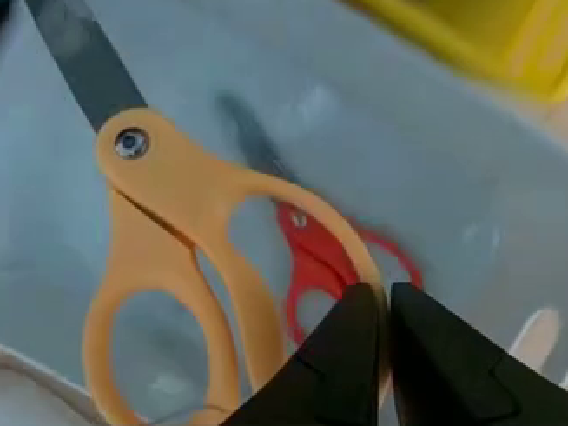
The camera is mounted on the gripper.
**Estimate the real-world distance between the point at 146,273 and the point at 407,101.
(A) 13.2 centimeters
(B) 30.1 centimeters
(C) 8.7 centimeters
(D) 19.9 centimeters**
A

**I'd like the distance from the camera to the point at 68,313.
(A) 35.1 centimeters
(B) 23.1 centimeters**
B

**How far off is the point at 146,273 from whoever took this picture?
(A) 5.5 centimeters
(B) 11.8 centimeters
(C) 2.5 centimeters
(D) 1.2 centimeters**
B

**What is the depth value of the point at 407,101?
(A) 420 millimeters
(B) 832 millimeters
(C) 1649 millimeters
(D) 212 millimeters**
D

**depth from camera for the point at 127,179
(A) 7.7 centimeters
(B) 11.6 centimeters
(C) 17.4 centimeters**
B

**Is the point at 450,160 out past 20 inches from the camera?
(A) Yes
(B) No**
B

